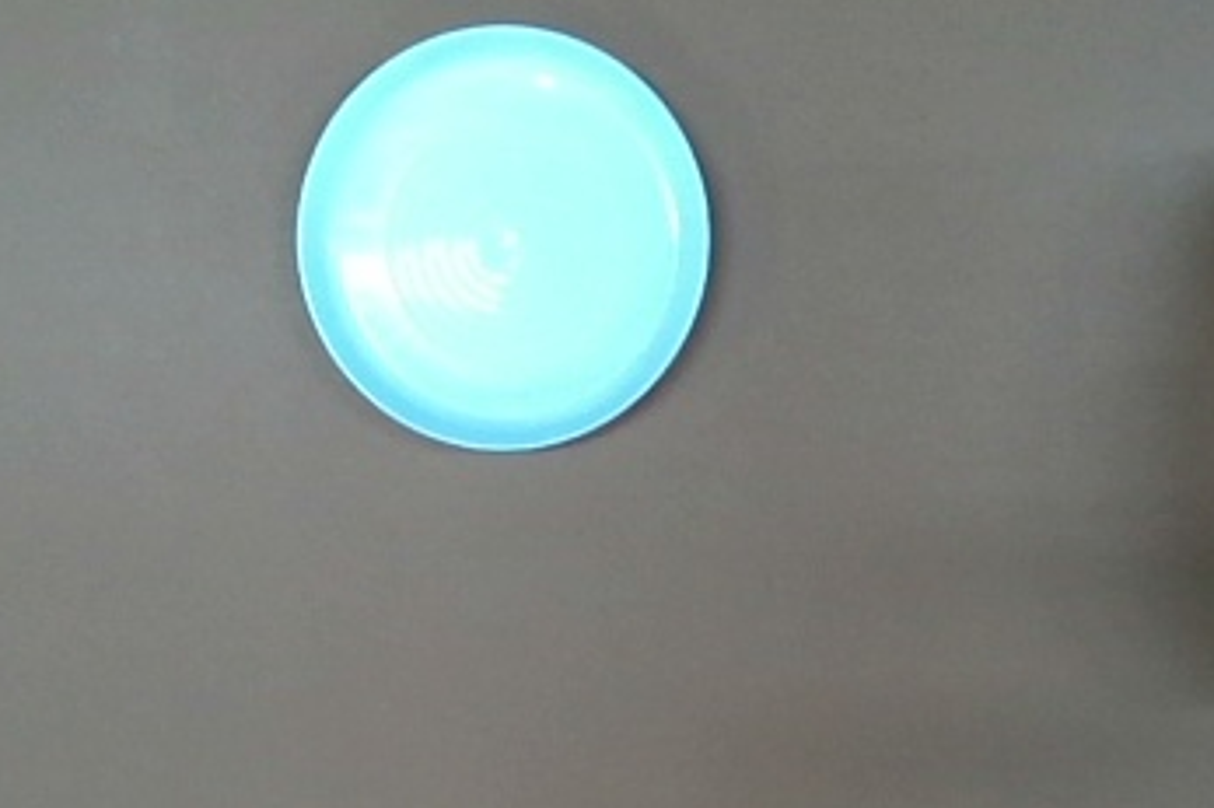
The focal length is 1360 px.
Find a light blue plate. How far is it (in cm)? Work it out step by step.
Position in the image: (505, 225)
Opposite edges: (503, 26), (503, 449)
Apparent size = 449 - 26 = 423 px
Actual size ≈ 18.5 cm
Depth = focal length × actual size / apparent size = 1360 × 18.5 / 423 = 59.5 cm
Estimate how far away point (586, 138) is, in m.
0.605
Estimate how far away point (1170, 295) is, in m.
0.617
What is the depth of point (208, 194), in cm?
62.5
